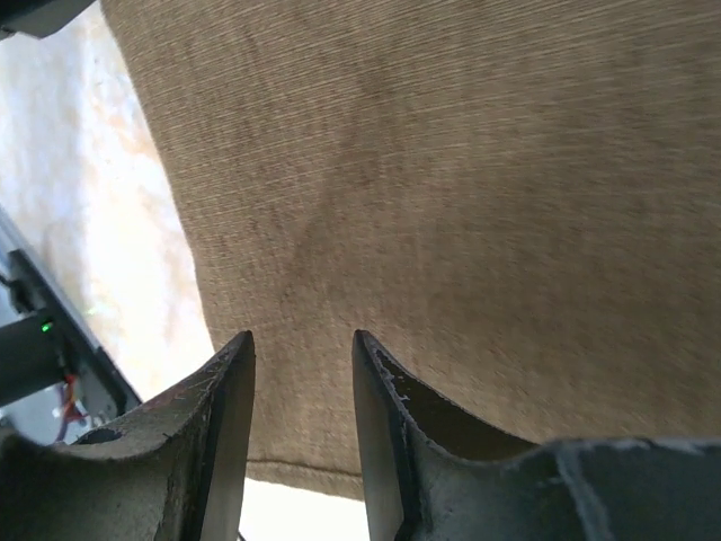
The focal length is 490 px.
What's the additional depth of the spot at pixel (301, 35) compared with the spot at pixel (683, 177)?
about 1.7 inches
camera to the spot at pixel (385, 246) distance pls
about 6.2 inches
Can you tell how far the spot at pixel (650, 52) is from the camera?
about 4.0 inches
What is the direct line distance between the spot at pixel (301, 35) and the spot at pixel (450, 416)?
about 4.7 inches
